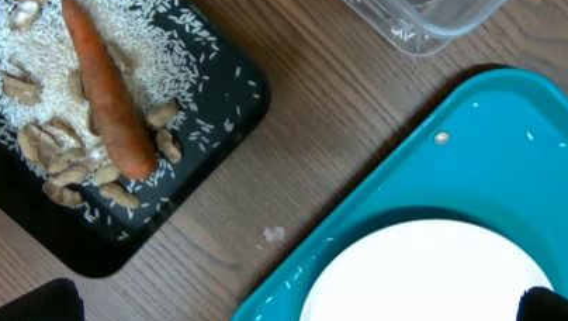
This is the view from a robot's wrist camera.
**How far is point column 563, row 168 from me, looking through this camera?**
30.8 cm

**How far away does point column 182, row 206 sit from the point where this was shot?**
34.0 cm

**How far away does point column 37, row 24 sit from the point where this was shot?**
31.3 cm

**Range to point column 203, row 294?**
35.4 cm

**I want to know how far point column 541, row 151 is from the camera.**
30.7 cm

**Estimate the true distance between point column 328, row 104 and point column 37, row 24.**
20.6 cm

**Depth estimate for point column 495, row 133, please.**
30.7 cm

